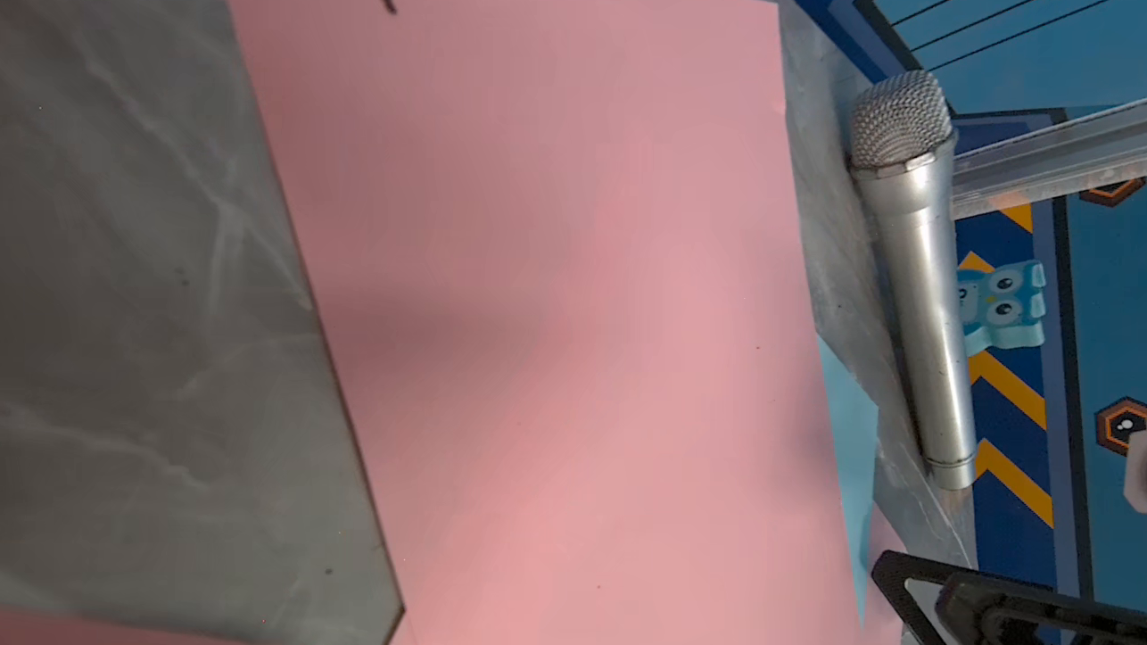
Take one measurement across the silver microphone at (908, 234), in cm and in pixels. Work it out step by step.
Actual span ≈ 21.2 cm
Edge pixels: (897, 76), (924, 457)
Span in pixels = √((924 - 897)² + (457 - 76)²) = 382 px
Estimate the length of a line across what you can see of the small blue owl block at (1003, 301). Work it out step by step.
Actual span ≈ 4.9 cm
Edge pixels: (999, 267), (1009, 348)
Span in pixels = √((1009 - 999)² + (348 - 267)²) = 82 px
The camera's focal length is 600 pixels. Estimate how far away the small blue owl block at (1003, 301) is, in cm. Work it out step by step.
Distance from the camera = focal length × actual span / span in pixels = 600 × 4.9 / 82 = 35.9 cm
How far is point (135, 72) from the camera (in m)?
0.087
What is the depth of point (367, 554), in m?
0.109
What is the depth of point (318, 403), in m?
0.104
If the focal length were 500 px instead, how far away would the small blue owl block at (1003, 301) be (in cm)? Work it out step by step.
Distance from the camera = focal length × actual span / span in pixels = 500 × 4.9 / 82 = 29.9 cm
